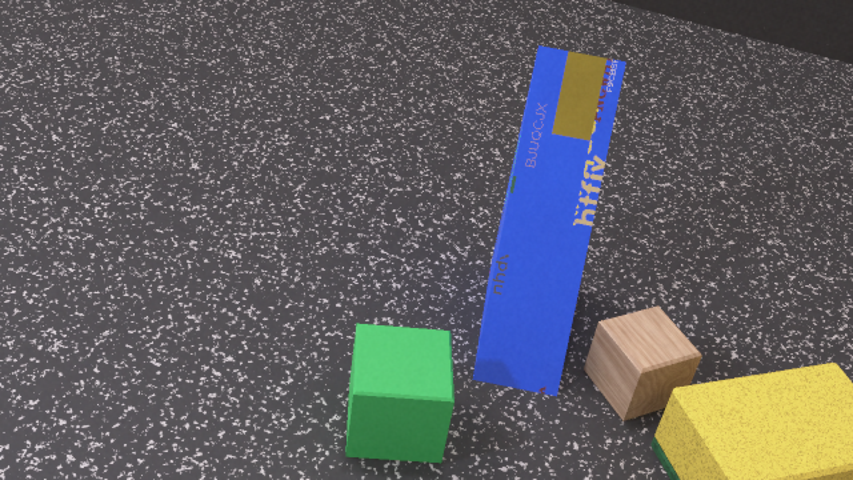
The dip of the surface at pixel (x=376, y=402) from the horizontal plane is 88°.
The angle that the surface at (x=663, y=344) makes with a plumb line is 90°.
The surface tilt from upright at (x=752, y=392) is 90°.
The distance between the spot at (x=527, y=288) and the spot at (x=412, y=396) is 96 millimetres.
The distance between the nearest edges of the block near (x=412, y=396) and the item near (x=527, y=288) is 21 millimetres.
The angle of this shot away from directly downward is 51°.
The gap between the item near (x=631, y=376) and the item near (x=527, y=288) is 12 millimetres.
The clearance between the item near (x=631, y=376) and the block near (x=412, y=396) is 78 millimetres.
